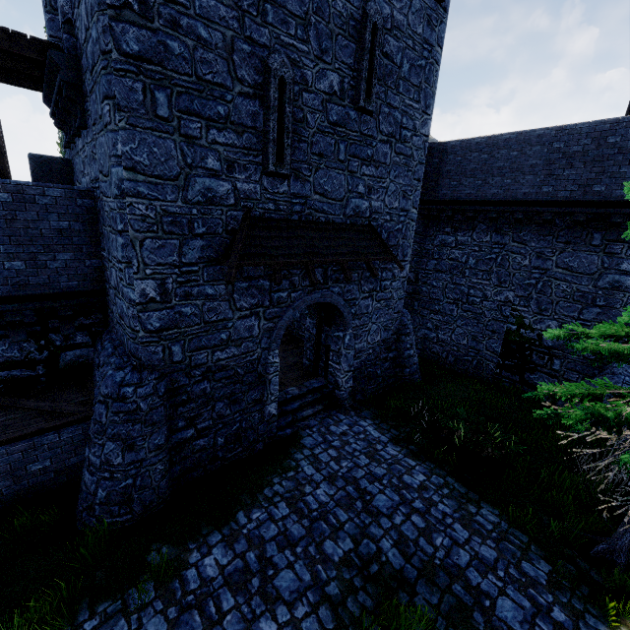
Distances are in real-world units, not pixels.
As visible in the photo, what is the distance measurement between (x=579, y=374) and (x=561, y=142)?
8752 mm

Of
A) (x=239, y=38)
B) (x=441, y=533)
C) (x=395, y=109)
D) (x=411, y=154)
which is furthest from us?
(x=411, y=154)

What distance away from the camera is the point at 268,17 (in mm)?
6574

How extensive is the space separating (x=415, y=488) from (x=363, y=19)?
39.2ft

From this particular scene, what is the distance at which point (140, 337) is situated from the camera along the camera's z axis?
6.71 metres

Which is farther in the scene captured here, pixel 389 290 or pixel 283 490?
pixel 389 290

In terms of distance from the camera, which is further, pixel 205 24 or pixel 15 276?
pixel 15 276

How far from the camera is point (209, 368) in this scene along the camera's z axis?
25.7 ft

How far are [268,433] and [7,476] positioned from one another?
583 cm

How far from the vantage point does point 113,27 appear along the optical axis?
16.9 ft

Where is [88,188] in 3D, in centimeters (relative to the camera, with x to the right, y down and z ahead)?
(-564, -315, 784)

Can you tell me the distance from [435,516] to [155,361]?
7.23 meters

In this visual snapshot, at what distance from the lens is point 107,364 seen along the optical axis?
294 inches

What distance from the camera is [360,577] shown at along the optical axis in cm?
604

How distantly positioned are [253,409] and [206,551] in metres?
3.40

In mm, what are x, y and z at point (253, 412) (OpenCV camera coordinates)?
(-1736, 2764, 8891)

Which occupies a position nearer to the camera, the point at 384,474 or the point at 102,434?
the point at 102,434

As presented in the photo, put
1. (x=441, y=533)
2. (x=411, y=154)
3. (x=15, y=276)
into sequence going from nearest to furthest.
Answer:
(x=441, y=533) → (x=15, y=276) → (x=411, y=154)

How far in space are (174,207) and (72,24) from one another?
4.87 meters

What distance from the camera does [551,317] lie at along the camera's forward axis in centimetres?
1276

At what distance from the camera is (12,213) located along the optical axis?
7.08 meters

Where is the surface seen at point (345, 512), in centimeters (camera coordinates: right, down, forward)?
(69, 452, 721)

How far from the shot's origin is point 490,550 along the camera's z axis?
255 inches
